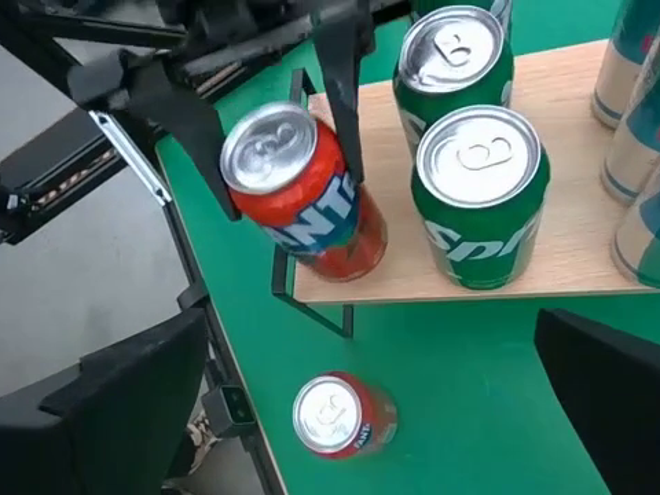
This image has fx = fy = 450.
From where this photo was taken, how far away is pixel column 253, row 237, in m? 0.558
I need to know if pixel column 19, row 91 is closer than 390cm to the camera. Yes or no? yes
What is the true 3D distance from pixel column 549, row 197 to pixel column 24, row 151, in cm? 258.6
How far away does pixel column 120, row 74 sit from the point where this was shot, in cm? 22.3
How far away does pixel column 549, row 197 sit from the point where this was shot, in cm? 31.2
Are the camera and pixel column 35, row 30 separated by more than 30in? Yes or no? no
